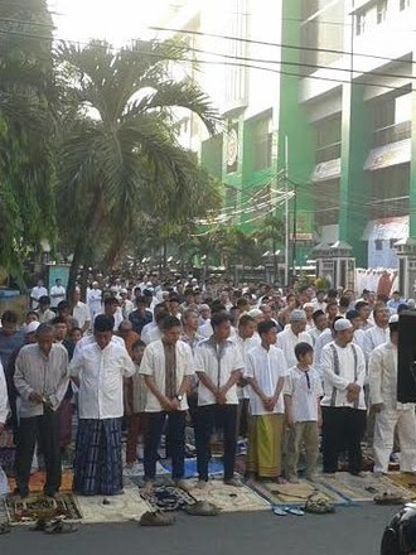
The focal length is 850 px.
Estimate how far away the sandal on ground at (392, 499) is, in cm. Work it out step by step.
Opposite edges: (373, 499), (407, 499)
Physical size ≈ 33.2 cm
Apparent size = 407 - 373 = 34 px
Depth = focal length * physical size / apparent size = 850 * 33.2 / 34 = 830.0 cm
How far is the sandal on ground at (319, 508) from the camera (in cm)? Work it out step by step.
Opposite edges: (302, 508), (335, 509)
Physical size ≈ 31.4 cm
Apparent size = sqrt((335 - 302)^2 + (509 - 508)^2) = 33 px
Depth = focal length * physical size / apparent size = 850 * 31.4 / 33 = 808.8 cm
